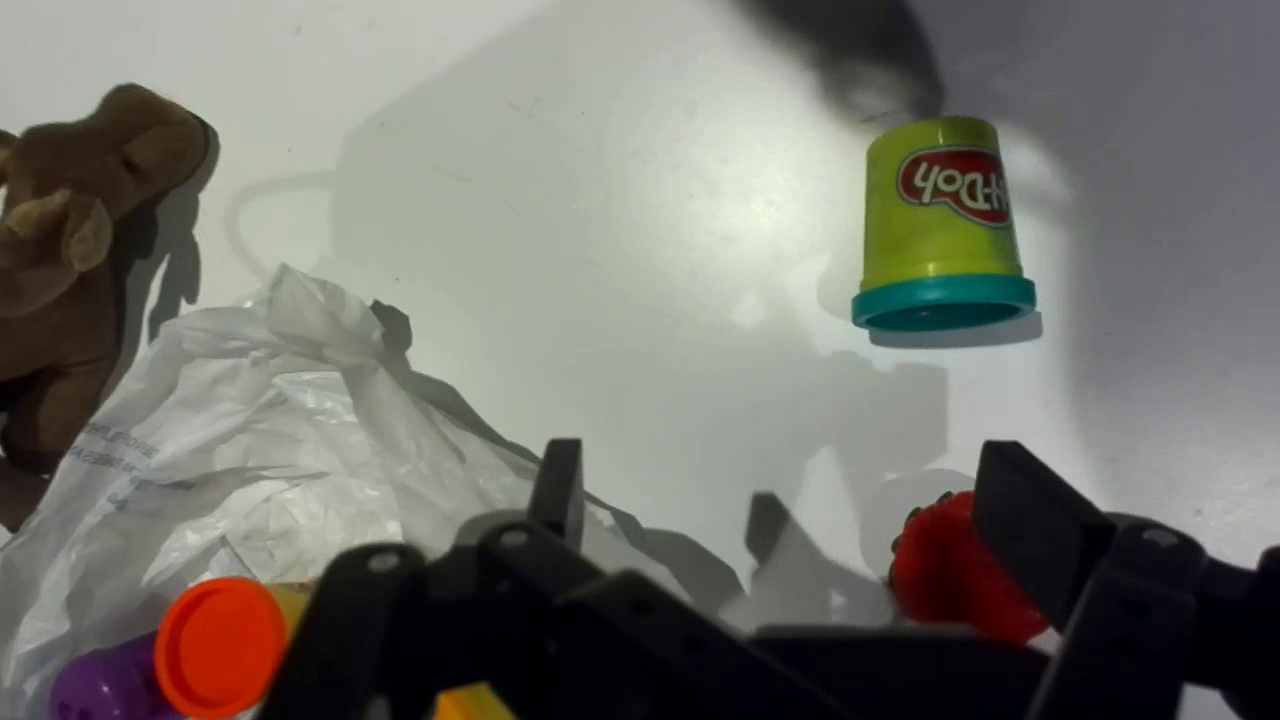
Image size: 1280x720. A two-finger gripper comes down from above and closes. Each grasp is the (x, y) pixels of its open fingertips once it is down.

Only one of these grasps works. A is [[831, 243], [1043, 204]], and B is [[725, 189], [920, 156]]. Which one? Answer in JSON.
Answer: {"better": "A", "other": "finger_hits_object"}

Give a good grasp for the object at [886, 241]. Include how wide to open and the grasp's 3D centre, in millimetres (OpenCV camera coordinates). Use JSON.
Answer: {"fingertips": [[828, 239], [1050, 210]], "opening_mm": 63, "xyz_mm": [89, -42, 224]}

